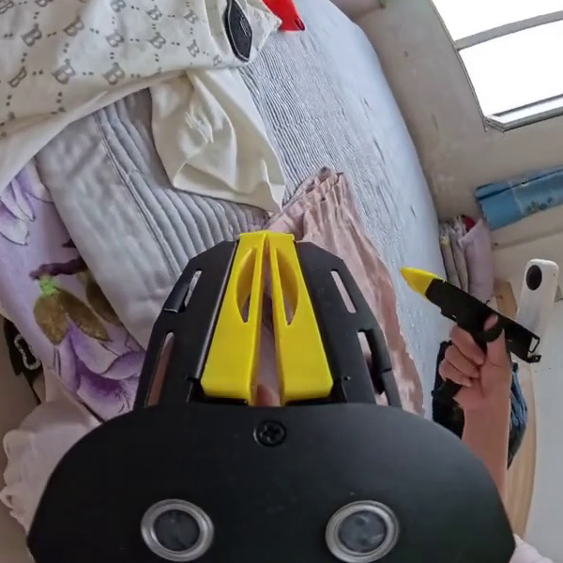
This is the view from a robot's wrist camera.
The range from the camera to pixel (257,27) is 11 in.
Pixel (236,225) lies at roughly 10 in from the camera.
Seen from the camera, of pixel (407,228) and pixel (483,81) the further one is pixel (483,81).
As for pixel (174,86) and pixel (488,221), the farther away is pixel (488,221).
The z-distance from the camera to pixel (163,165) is 8 in.
